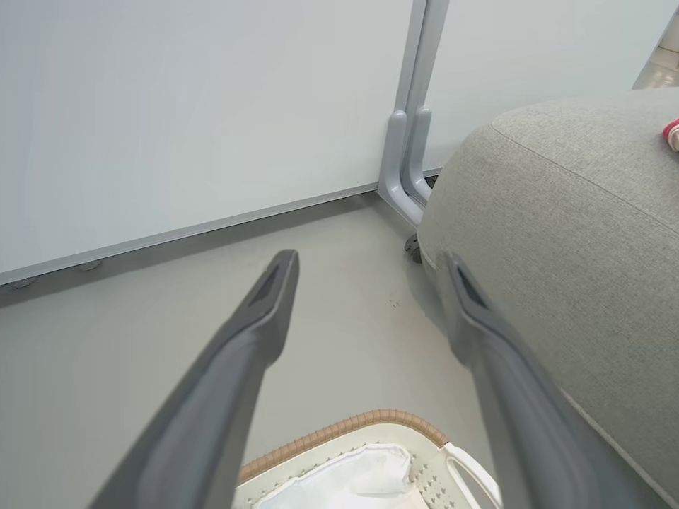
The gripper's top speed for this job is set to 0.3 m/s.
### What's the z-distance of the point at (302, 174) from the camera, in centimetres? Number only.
62.9

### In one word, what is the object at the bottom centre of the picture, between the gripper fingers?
Basket

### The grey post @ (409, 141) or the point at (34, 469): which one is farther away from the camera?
grey post @ (409, 141)

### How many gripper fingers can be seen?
Two gripper fingers can be seen.

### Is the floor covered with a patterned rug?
No, the floor is plain and grey.

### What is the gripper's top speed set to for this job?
The top speed is set to 0.3 m/s.

